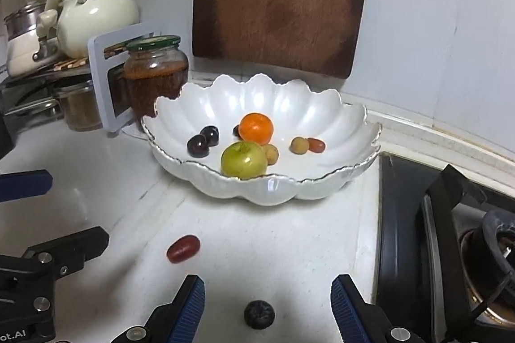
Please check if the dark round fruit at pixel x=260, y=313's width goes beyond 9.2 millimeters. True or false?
True
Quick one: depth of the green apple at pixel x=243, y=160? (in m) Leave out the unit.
0.271
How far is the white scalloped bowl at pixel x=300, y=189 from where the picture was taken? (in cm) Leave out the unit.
23.5
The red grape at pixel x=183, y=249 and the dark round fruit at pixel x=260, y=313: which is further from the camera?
red grape
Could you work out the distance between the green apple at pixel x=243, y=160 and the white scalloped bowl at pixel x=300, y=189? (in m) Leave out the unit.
0.070
